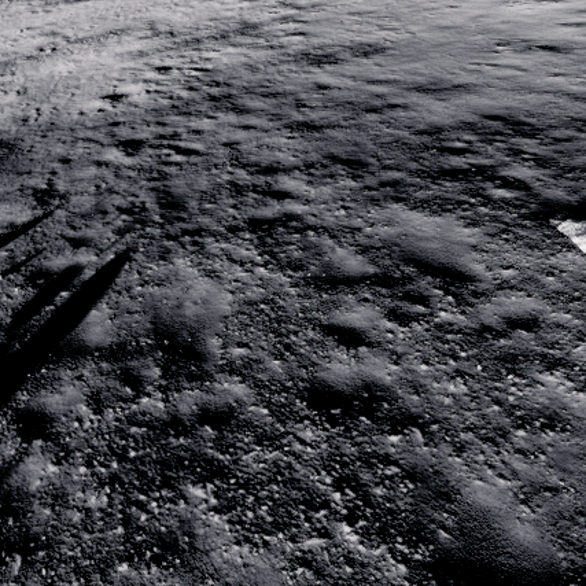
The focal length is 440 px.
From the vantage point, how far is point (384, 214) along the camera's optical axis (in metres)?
8.08

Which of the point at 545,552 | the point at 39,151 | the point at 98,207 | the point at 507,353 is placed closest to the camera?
the point at 545,552

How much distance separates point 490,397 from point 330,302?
97.6 inches

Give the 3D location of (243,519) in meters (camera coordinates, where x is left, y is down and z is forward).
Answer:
(0.48, 2.15, 4.58)

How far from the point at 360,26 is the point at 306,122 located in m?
9.55

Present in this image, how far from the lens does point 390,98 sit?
12.2 meters

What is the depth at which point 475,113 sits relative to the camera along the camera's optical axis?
1078 centimetres

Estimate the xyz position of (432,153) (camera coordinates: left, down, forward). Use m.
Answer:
(-3.17, -3.20, 9.59)

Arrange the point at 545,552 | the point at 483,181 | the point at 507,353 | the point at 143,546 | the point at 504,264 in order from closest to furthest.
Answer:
the point at 545,552 < the point at 143,546 < the point at 507,353 < the point at 504,264 < the point at 483,181

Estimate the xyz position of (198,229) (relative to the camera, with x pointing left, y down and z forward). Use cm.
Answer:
(185, -128, 849)

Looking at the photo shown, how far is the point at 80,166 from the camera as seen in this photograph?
461 inches

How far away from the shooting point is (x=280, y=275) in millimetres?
7256

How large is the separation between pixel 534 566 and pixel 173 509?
3.32 metres

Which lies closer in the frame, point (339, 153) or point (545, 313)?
point (545, 313)

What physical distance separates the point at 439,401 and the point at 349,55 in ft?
47.7

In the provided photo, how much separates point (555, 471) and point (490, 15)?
18.2 m

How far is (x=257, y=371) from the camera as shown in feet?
19.4

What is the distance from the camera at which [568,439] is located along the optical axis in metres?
4.75

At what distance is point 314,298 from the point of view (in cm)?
678

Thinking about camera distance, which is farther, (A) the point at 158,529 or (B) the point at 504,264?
(B) the point at 504,264

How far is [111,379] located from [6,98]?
19177mm

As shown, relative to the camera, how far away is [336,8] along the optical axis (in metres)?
20.4

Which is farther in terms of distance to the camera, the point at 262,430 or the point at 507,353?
the point at 507,353
